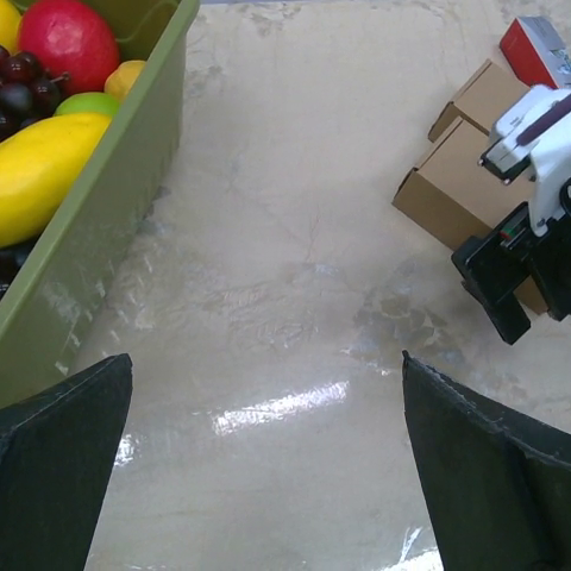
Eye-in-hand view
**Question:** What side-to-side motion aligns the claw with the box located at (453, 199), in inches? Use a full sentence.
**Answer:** The horizontal offset in the image from the tool tip to the box located at (453, 199) is 6.1 inches right.

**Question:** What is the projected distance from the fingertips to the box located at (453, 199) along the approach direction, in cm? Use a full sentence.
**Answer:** The approach-axis offset between the TCP and the box located at (453, 199) is 25.2 centimeters.

